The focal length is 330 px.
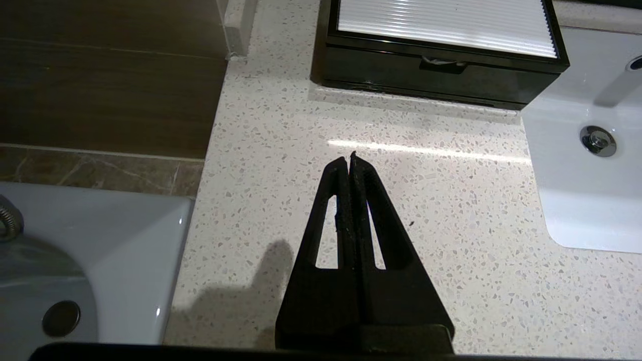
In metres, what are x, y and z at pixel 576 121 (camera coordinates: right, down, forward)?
(0.412, -0.104, 0.514)

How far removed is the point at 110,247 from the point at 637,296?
1.990ft

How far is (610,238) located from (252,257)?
47.2cm

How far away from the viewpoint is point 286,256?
0.885 ft

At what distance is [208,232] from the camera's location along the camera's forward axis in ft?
0.897

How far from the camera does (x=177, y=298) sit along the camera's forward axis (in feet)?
0.828

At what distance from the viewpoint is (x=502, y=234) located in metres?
0.288

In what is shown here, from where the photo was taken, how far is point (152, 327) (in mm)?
432

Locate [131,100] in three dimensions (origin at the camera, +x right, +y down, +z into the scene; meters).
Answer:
(-0.244, -0.111, 0.424)

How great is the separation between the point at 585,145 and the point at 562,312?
1.180ft

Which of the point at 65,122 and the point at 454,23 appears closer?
the point at 454,23

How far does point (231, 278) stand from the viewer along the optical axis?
10.27 inches

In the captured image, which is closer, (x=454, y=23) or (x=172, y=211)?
(x=454, y=23)

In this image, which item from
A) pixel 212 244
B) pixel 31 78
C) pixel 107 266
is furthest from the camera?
pixel 107 266

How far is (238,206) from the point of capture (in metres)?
0.283

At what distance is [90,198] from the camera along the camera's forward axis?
50.5 cm

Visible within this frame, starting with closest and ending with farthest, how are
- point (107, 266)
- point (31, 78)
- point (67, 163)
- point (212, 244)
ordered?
1. point (212, 244)
2. point (31, 78)
3. point (107, 266)
4. point (67, 163)

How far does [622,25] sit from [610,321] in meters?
0.387

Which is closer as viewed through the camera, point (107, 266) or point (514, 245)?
point (514, 245)

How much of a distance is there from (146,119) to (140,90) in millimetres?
65

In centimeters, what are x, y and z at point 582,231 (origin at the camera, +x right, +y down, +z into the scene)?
(35.3, 6.1, 43.1)

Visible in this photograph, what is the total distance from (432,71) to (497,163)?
11.0 cm

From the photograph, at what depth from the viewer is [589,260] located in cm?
28.3
